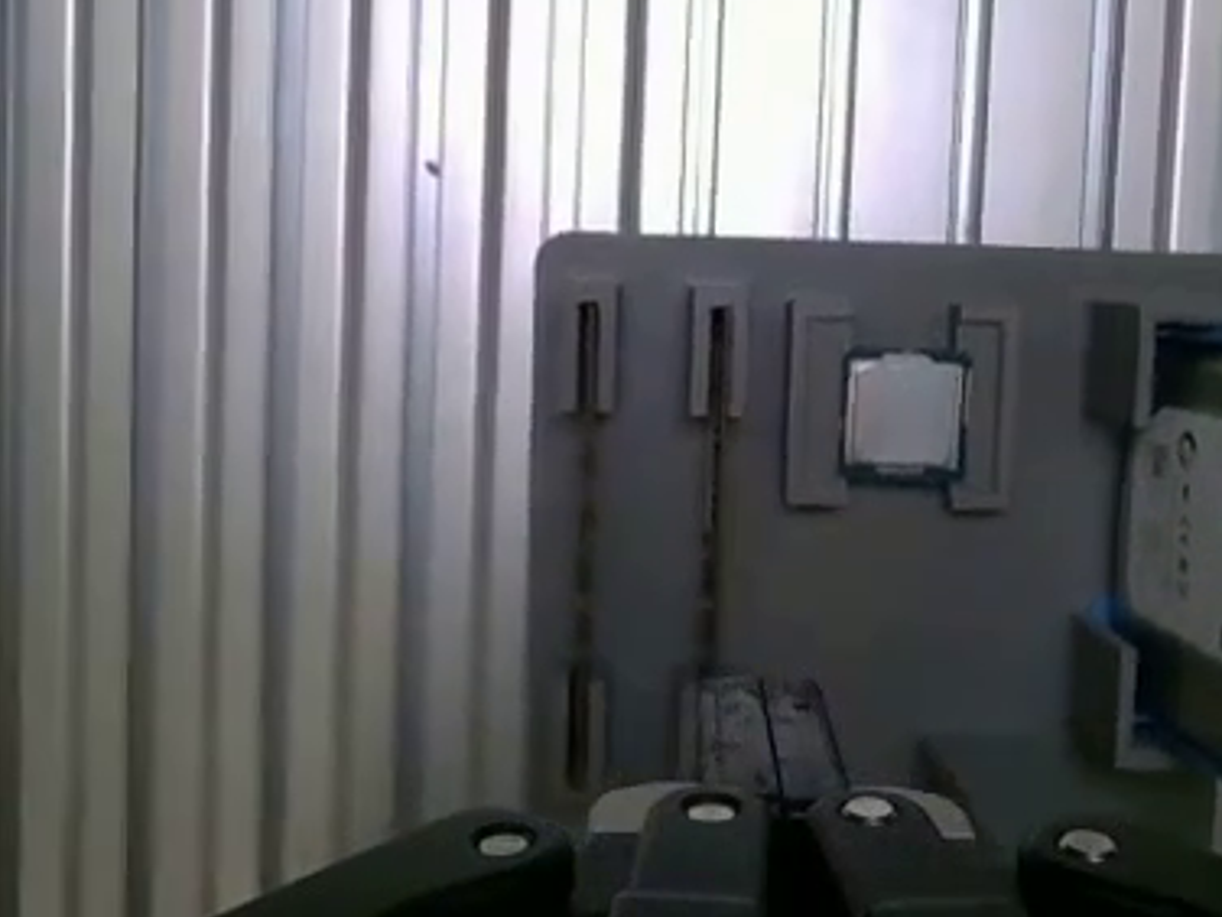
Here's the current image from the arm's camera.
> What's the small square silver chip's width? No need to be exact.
32 mm
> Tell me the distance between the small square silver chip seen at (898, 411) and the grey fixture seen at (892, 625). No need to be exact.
65 mm
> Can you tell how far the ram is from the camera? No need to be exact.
369 mm
